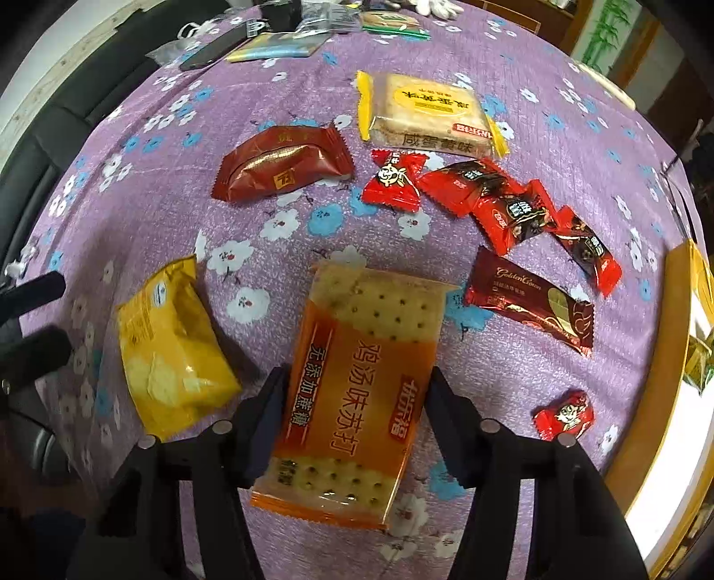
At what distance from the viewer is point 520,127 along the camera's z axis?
0.17 metres

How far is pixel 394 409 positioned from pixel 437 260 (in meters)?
0.08

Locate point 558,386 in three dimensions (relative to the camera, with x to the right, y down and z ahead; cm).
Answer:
(11.4, 4.8, 11.8)

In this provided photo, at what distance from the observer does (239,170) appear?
125 mm

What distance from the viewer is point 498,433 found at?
0.222 feet

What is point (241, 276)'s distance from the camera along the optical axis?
133mm

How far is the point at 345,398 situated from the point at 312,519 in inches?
2.25

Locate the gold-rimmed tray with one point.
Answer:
(647, 402)

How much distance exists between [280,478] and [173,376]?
60mm

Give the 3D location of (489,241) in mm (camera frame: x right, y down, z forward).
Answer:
(76, -33, 140)

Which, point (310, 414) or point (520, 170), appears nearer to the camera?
point (310, 414)

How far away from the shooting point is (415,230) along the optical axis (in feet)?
0.47

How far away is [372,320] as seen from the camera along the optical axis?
11.0 cm

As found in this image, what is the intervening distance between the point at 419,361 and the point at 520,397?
0.222ft

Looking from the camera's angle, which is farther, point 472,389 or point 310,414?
point 472,389

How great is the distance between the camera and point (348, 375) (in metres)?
0.10

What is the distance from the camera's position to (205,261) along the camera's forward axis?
135mm

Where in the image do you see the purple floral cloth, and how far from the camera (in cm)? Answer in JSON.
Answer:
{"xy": [147, 188], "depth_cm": 15.9}

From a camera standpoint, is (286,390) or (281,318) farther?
(281,318)
